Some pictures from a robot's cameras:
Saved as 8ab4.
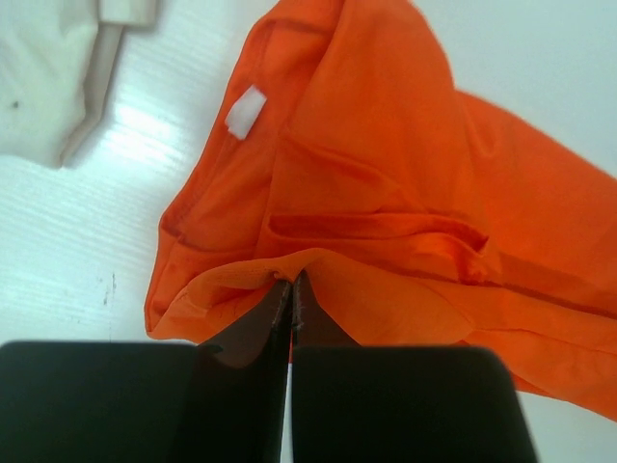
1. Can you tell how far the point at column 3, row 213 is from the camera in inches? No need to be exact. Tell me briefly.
It's roughly 8 inches from the lens.
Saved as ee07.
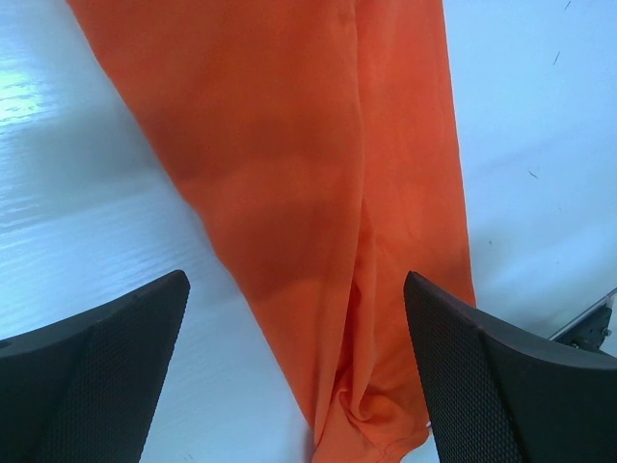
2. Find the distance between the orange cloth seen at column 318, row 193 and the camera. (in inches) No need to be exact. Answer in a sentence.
The camera is 9 inches from the orange cloth seen at column 318, row 193.
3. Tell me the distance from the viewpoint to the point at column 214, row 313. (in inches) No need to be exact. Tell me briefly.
The depth is 9 inches.
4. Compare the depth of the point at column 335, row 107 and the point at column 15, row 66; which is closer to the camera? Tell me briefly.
The point at column 15, row 66, it seems.
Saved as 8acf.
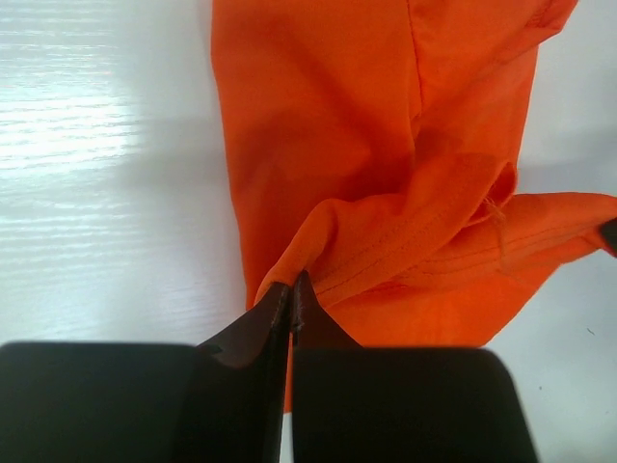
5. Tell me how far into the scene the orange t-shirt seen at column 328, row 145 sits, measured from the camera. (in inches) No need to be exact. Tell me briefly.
It's about 8 inches away.
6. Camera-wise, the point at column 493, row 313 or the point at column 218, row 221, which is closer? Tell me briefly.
The point at column 218, row 221 is the nearer one.
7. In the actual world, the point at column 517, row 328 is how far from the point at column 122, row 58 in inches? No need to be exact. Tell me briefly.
roughly 13 inches
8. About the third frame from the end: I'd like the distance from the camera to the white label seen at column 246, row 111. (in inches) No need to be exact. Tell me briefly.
That's 8 inches.
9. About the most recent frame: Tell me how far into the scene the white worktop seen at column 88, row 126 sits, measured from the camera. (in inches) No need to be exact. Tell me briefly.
I'd estimate 6 inches.
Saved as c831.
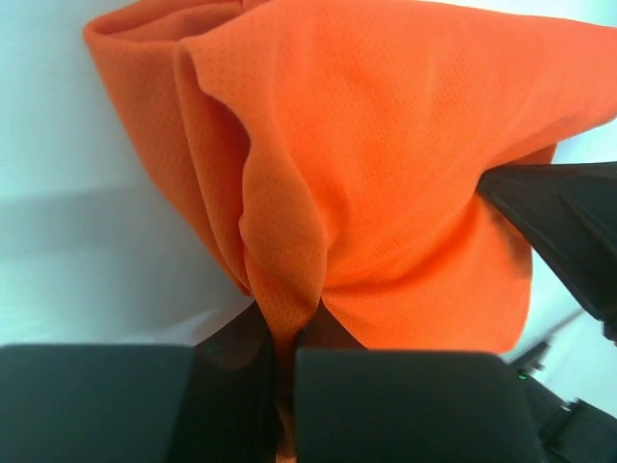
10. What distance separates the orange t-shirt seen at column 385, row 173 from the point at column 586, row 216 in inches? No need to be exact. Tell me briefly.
I get 4 inches.
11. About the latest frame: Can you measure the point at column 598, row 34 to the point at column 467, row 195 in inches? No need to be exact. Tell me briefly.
It's about 3 inches.
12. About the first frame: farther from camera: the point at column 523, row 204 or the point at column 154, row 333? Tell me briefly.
The farther one is the point at column 523, row 204.
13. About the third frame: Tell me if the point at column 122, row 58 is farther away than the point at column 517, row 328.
no
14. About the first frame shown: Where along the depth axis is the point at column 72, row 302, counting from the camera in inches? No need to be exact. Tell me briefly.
9 inches, roughly.
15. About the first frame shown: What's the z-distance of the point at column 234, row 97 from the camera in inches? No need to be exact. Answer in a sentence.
The camera is 8 inches from the point at column 234, row 97.
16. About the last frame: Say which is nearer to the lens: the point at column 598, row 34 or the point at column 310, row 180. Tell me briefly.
Closer: the point at column 310, row 180
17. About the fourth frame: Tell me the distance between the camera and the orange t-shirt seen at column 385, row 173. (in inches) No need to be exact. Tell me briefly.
I'd estimate 5 inches.
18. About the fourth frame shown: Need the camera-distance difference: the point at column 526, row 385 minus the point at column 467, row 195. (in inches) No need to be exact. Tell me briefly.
It's 12 inches farther away.
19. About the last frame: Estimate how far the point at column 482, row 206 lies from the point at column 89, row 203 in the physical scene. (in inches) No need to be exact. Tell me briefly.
It comes to 7 inches.
